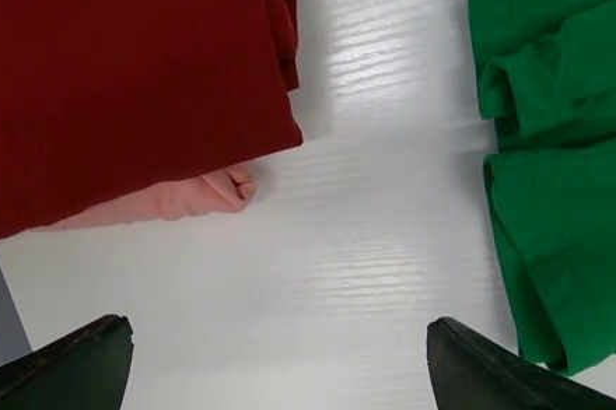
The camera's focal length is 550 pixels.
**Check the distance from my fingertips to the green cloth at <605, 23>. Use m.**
0.164 m

